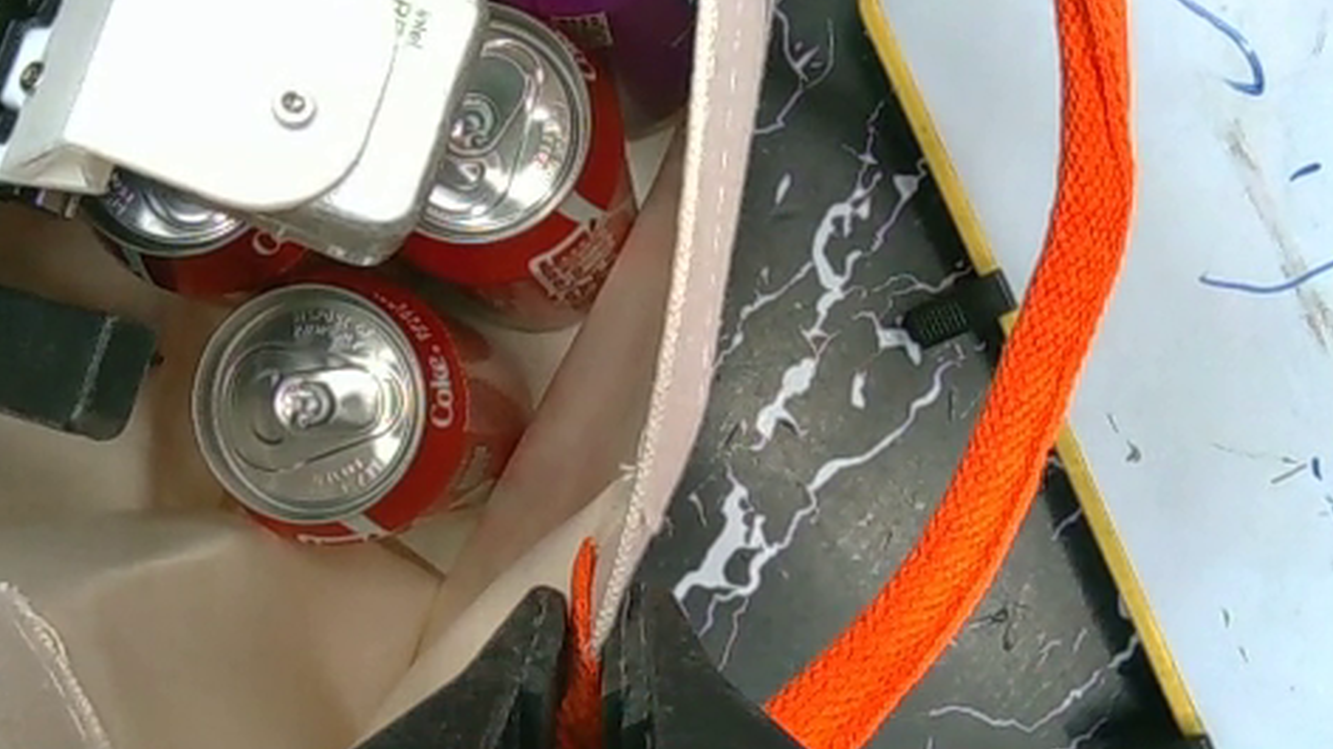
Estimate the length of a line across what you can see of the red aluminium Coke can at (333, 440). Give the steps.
Actual span ≈ 6.2 cm
Edge pixels: (277, 533), (419, 302)
Span in pixels = √((419 - 277)² + (533 - 302)²) = 271 px
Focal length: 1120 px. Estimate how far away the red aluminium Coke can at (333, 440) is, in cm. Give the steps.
Distance from the camera = focal length · actual span / span in pixels = 1120 · 6.2 / 271 = 25.6 cm
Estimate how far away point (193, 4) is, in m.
0.139
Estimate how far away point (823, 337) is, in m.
0.358
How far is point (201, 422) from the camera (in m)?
0.252
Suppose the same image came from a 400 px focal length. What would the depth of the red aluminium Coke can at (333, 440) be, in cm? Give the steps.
Distance from the camera = focal length · actual span / span in pixels = 400 · 6.2 / 271 = 9.2 cm
